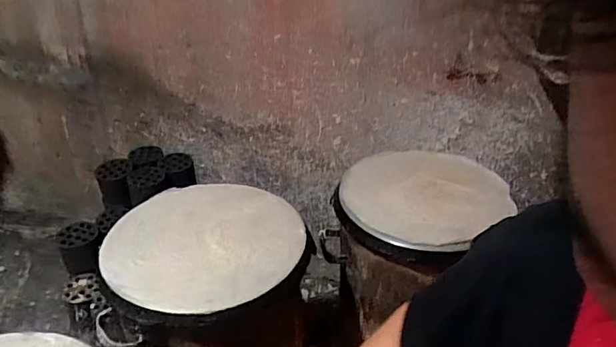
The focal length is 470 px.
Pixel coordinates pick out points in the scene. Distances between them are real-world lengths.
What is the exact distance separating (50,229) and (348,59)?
1542 millimetres

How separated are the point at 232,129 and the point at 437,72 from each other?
0.728 meters

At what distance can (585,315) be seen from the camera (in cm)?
24.0

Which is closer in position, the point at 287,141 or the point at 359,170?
the point at 359,170

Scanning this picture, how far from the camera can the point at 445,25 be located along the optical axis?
1.424 metres

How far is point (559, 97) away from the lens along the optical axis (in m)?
1.515

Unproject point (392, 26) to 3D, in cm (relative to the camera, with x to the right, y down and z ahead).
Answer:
(25.5, -44.4, 143.1)

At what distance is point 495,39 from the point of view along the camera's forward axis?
1.404m

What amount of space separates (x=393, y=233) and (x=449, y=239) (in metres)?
0.112

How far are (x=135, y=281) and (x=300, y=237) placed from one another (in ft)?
0.998

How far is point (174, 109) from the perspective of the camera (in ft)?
5.607

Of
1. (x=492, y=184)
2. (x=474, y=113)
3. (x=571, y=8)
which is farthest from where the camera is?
(x=474, y=113)

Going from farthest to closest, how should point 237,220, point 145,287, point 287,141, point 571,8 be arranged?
point 287,141 → point 571,8 → point 237,220 → point 145,287

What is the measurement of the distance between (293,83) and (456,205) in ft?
2.416

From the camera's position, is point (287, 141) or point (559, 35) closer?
point (559, 35)

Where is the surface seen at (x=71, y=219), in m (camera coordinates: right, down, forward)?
(-1.057, 0.207, 2.120)

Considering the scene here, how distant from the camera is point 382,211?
1.021m

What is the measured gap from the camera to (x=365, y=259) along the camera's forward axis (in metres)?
1.018

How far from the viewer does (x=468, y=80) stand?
1.480m

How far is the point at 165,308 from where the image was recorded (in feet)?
2.513

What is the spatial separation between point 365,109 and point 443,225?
2.196 ft

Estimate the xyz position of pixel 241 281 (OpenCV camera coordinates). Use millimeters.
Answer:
(-116, 187, 818)

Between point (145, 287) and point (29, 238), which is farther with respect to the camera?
point (29, 238)
